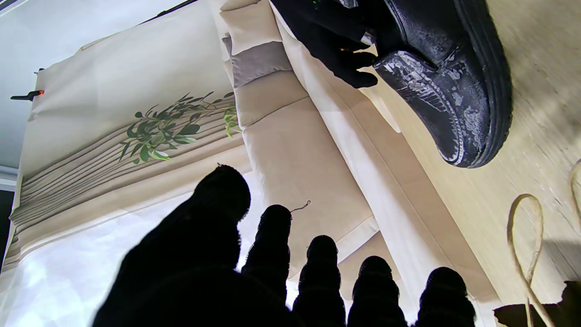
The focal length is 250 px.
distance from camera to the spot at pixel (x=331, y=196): 522 mm
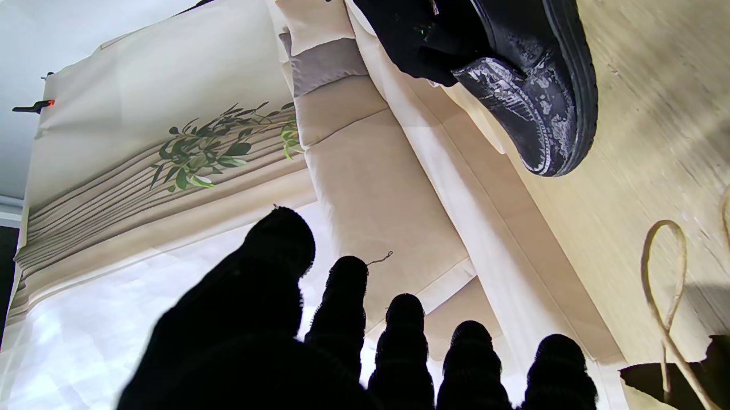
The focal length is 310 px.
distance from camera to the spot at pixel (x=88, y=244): 596 mm
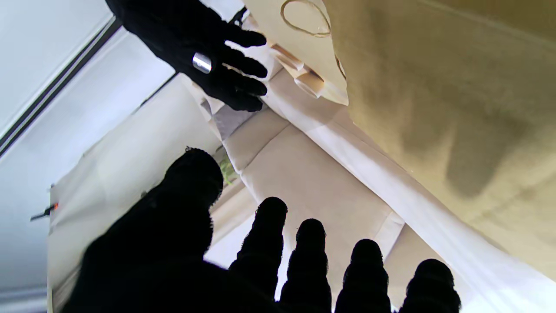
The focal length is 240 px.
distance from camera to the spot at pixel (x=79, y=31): 849 mm
